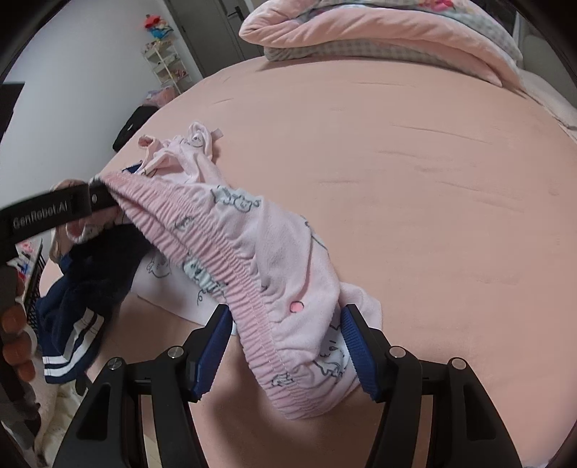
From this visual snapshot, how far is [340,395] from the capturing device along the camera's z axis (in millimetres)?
94

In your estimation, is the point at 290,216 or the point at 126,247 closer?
the point at 290,216

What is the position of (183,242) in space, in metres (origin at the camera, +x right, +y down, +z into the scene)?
(-0.055, -0.006, 0.109)

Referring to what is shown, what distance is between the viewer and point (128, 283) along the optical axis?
0.180m

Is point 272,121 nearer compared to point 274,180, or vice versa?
point 274,180

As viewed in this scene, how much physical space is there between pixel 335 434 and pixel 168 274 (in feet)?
0.538

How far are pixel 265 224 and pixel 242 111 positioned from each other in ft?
1.083

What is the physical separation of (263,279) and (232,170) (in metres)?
0.166

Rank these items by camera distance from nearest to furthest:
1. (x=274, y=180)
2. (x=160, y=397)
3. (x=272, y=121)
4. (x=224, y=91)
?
(x=160, y=397), (x=274, y=180), (x=272, y=121), (x=224, y=91)

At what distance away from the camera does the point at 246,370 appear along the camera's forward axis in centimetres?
11.6

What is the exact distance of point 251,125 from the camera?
284 millimetres

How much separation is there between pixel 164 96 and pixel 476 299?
1.850 metres

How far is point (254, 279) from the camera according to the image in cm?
10.7

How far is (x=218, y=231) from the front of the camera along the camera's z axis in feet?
0.363

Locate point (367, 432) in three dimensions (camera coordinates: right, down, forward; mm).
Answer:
(41, 90, 81)

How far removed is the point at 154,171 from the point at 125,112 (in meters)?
1.671

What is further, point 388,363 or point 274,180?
point 274,180

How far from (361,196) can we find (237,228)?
0.100 m

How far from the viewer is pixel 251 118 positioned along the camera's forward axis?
11.84 inches

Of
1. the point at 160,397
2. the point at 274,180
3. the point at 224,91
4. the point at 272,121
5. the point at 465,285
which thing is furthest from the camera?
the point at 224,91

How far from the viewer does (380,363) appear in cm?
7.0

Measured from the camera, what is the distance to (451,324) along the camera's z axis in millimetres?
96

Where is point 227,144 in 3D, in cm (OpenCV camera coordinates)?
(-8.0, -14.8, 26.9)
